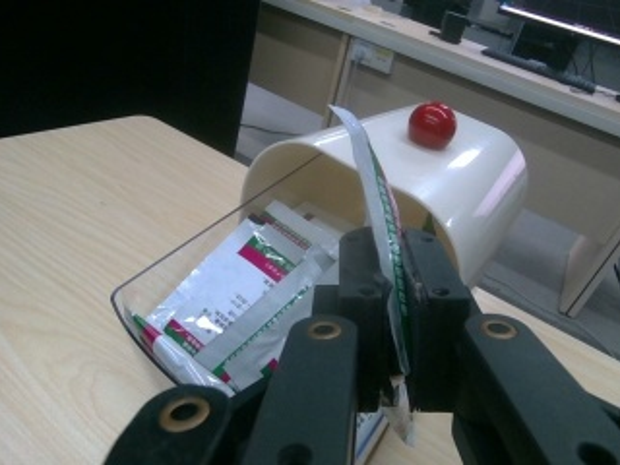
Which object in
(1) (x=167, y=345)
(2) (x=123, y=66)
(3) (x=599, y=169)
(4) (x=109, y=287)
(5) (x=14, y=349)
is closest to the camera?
(1) (x=167, y=345)

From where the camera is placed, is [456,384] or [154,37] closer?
[456,384]

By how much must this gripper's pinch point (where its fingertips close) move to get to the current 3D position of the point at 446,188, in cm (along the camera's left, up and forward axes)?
(-4.4, 2.7, 7.8)

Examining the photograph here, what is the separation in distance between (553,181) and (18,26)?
4.953 ft

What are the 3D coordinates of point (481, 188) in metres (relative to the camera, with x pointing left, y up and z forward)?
(-0.088, 0.022, 0.210)

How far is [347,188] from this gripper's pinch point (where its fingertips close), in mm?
168

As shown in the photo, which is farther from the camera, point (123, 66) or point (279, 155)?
point (123, 66)

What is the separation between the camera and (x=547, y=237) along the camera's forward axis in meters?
1.945

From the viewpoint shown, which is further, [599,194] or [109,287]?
[599,194]

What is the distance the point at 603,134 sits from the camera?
47.35 inches

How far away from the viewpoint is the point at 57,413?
28.6 cm

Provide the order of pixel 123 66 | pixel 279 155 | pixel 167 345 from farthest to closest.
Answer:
pixel 123 66 → pixel 279 155 → pixel 167 345

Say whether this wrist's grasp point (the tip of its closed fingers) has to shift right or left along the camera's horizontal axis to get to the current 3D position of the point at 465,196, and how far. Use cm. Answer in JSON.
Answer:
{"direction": "right", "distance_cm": 5.6}

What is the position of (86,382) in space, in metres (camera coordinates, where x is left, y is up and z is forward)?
(0.155, -0.105, 0.307)

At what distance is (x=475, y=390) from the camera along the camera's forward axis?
0.066 meters

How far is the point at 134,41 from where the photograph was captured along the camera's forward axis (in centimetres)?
113.4

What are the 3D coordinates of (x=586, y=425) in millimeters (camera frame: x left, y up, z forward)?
(-34, -24, 49)

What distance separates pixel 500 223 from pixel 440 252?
0.517 ft

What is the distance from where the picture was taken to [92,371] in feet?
1.033

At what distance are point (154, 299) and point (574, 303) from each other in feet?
5.356

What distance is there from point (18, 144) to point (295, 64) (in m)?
1.299

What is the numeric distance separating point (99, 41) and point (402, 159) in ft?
3.719

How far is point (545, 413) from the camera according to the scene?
5.1cm

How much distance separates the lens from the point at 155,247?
43.6 centimetres

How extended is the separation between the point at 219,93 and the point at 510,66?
976 millimetres

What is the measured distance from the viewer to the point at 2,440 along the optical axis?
0.880 feet

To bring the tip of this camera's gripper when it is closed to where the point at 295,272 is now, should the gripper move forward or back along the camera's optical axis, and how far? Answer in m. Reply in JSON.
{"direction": "forward", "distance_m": 0.075}
